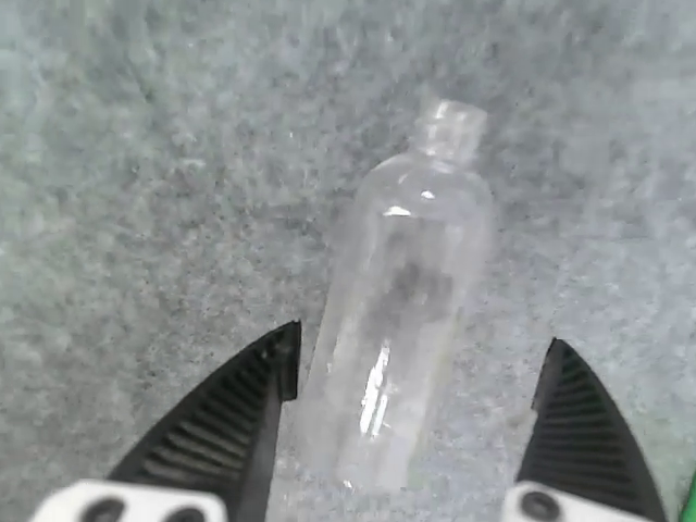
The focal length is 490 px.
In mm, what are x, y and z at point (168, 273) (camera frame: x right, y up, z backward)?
(-57, -3, -147)

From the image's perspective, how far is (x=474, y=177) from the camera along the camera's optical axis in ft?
0.512

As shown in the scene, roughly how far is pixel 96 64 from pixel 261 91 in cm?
4.4

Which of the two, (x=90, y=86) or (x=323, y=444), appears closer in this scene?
(x=90, y=86)

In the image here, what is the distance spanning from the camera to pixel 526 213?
162 millimetres

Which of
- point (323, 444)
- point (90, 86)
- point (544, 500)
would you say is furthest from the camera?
point (323, 444)

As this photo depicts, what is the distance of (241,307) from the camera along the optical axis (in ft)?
0.506

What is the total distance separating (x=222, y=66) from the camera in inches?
5.47

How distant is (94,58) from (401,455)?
0.528 feet

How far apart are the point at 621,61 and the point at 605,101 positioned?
0.013m

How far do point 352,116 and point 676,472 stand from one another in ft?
0.647

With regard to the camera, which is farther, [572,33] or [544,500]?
[572,33]

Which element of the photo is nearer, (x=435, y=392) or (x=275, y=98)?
(x=275, y=98)

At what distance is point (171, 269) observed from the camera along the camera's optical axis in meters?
0.147

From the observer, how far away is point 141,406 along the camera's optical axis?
0.157m

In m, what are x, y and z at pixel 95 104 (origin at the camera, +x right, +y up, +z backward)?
(-0.072, 0.043, -0.135)

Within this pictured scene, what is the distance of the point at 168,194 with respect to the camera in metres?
0.142

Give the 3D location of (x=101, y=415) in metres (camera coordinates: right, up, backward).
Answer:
(-0.081, -0.049, -0.155)

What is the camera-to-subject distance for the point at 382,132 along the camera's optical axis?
148 millimetres

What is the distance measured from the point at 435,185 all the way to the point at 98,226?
10.0 centimetres

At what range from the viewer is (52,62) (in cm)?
13.2

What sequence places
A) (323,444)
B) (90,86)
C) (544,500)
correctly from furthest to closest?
(323,444)
(90,86)
(544,500)

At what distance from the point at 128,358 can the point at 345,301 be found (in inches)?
2.72
